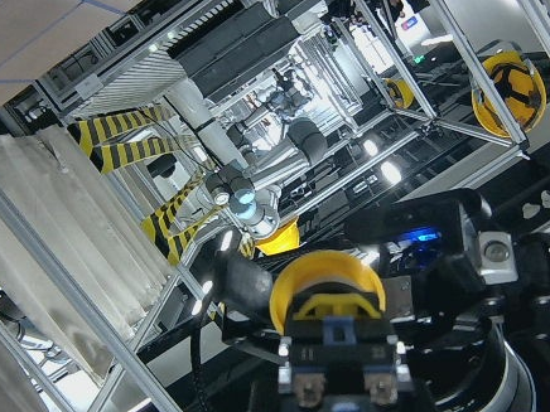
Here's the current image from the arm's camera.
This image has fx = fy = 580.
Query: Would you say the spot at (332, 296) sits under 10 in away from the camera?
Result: Yes
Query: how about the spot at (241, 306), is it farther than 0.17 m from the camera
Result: Yes
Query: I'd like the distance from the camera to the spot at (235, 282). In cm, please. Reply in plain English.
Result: The spot at (235, 282) sits 26.7 cm from the camera.
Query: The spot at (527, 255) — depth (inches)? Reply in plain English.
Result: The camera sees the spot at (527, 255) at a depth of 11.4 in.
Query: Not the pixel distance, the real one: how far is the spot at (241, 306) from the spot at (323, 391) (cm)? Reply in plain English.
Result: The straight-line distance between the spot at (241, 306) and the spot at (323, 391) is 13.6 cm.
